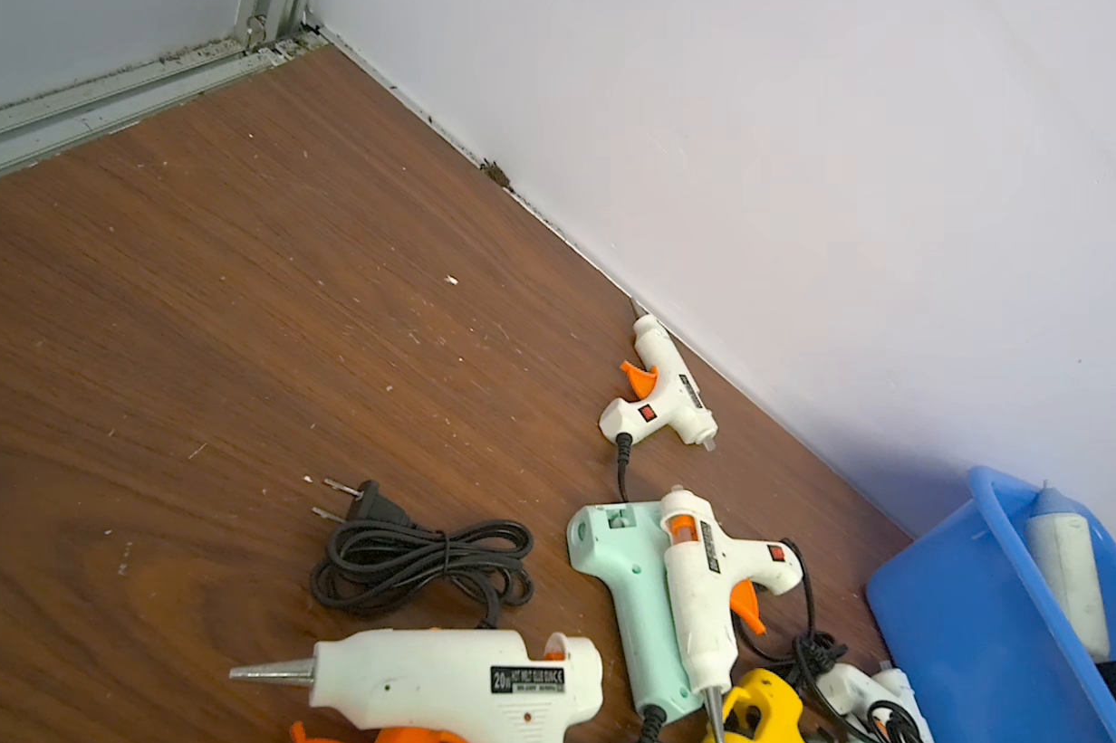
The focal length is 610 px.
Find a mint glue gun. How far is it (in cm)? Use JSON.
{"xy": [617, 541], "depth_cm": 32.8}
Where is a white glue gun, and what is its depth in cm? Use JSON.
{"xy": [454, 681], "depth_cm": 20.7}
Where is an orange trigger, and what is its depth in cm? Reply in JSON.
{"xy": [744, 598], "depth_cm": 34.4}
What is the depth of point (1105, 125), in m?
0.412
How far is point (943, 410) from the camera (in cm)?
57.0
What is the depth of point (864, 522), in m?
0.585
